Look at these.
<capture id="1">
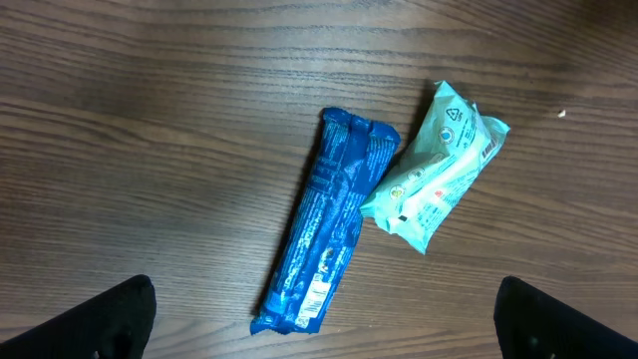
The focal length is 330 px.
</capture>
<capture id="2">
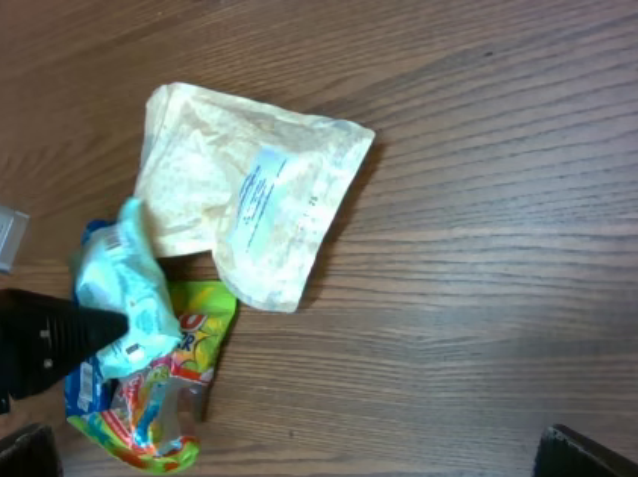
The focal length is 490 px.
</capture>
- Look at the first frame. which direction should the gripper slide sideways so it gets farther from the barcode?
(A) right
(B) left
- B
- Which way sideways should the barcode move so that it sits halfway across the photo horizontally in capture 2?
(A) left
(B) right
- B
